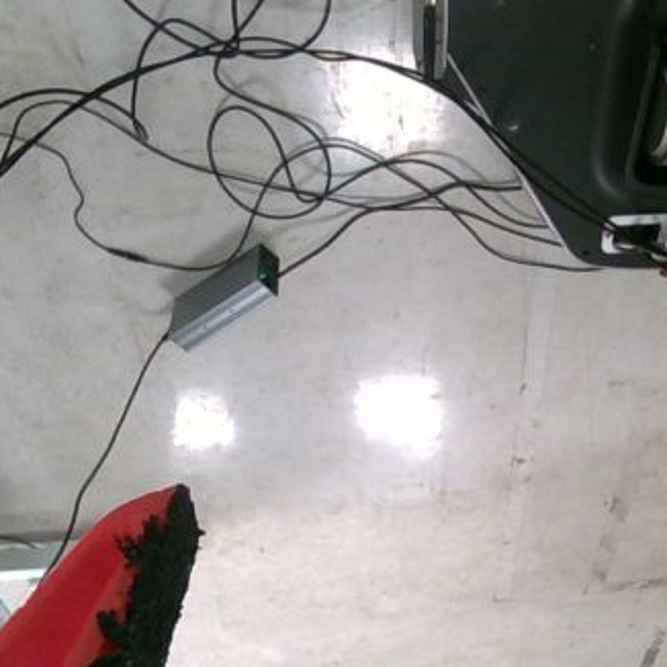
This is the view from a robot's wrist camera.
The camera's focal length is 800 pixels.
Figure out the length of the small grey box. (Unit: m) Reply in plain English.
The physical length of the small grey box comes to roughly 0.23 m.

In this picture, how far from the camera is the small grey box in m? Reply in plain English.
From the look of it, the small grey box is 1.32 m from the camera.

